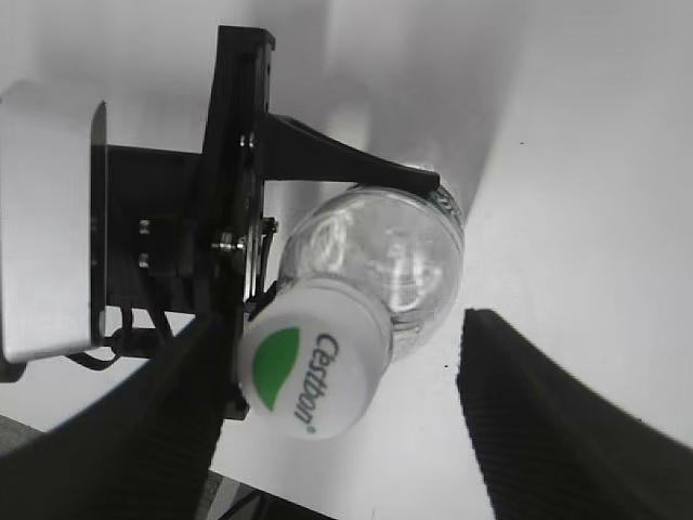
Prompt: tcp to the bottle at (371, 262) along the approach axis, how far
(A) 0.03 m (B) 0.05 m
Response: (A) 0.03 m

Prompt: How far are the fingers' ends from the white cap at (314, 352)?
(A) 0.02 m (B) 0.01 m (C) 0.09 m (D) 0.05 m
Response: (A) 0.02 m

